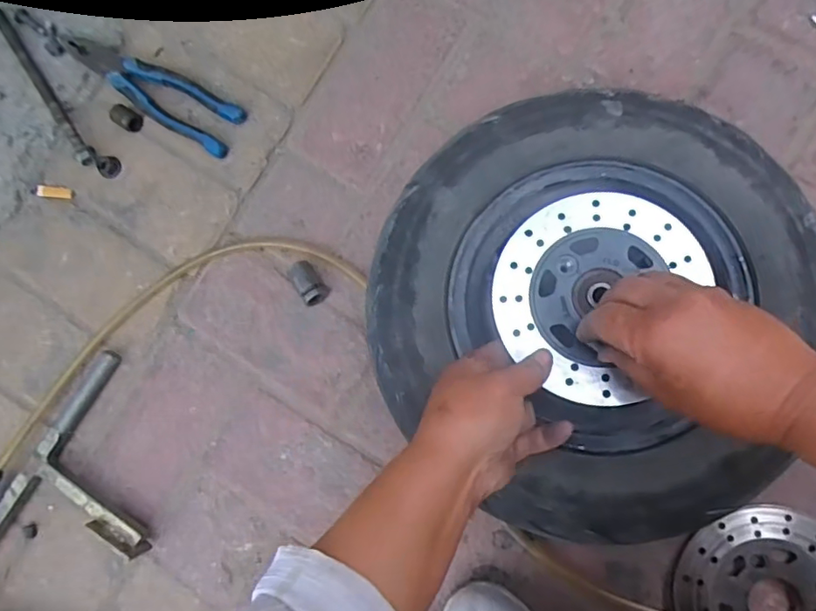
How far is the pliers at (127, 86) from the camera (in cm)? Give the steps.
Edges: (76, 38), (235, 123)
Physical size across the view ~ 17.7 cm
Size in pixels = sqrt((235 - 76)**2 + (123 - 38)**2) = 180 px
Focal length ~ 560 px
Distance = focal length * physical size / size in pixels = 560 * 17.7 / 180 = 55.1 cm
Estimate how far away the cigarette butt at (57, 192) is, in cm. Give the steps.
Edges: (35, 191), (73, 194)
Physical size across the view ~ 4.0 cm
Size in pixels = sqrt((73 - 35)**2 + (194 - 191)**2) = 38 px
Distance = focal length * physical size / size in pixels = 560 * 4.0 / 38 = 58.9 cm
